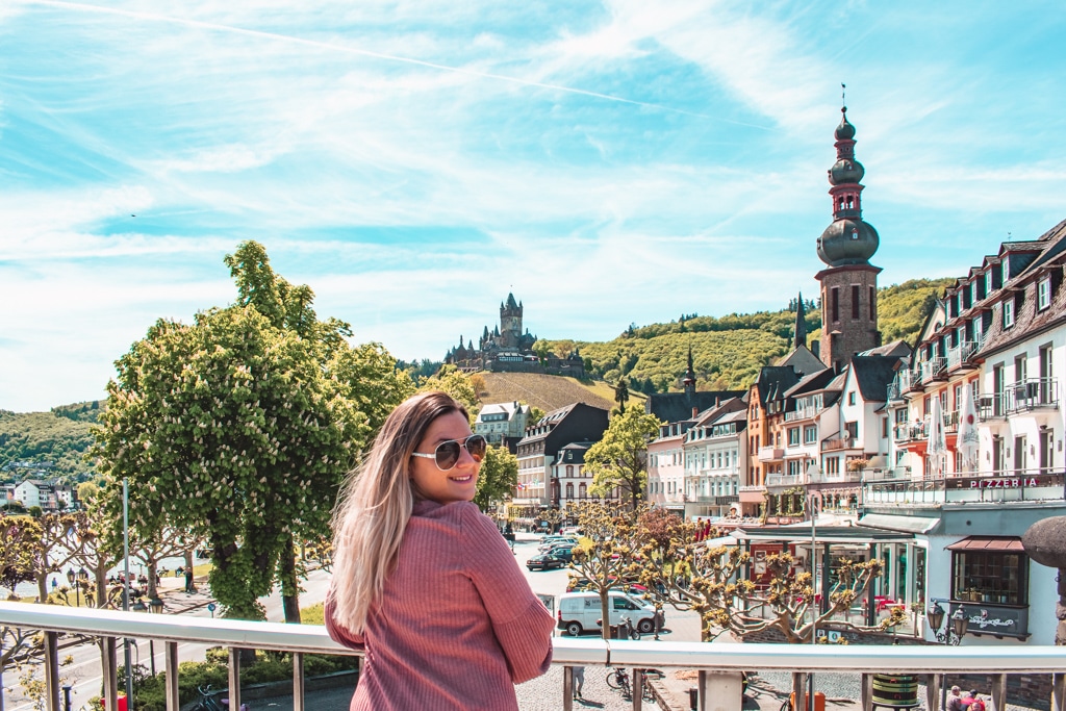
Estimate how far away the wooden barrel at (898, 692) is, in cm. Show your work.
Edge pixels: (872, 691), (917, 691)
True size: about 21.5 cm
Size in the image = 917 - 872 = 45 px
Focal length: about 930 px
Distance from the camera = focal length * true size / size in the image = 930 * 21.5 / 45 = 444.3 cm
